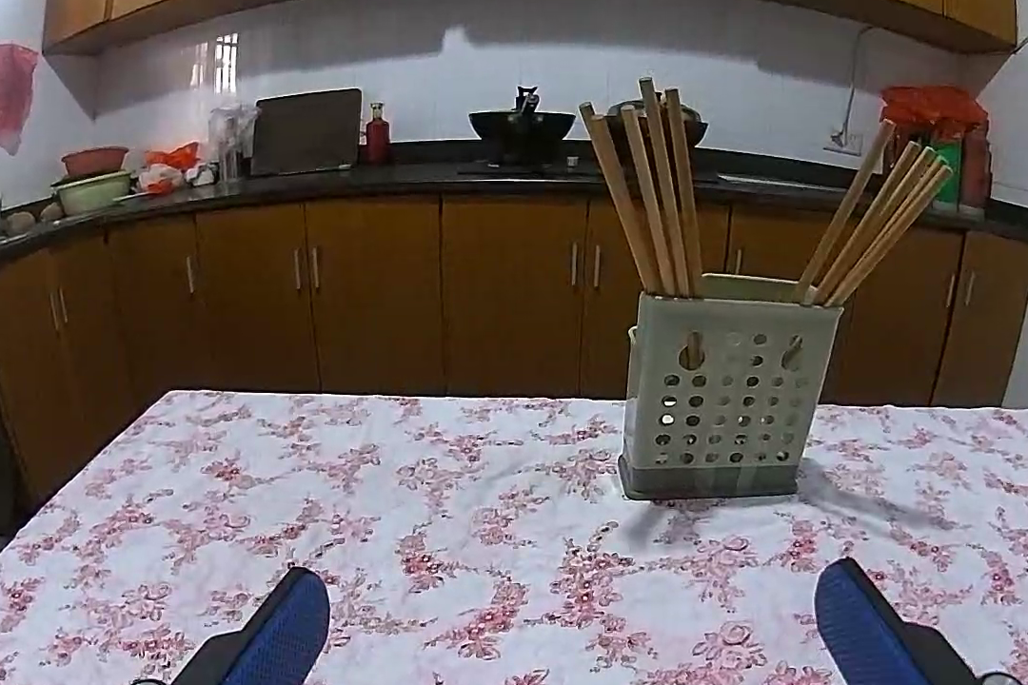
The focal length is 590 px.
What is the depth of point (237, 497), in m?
0.370
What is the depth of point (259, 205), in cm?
140.9
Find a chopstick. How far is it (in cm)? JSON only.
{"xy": [599, 131], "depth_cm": 27.3}
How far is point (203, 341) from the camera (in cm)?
155.5
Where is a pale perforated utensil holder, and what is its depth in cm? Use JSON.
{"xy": [725, 368], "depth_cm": 36.6}
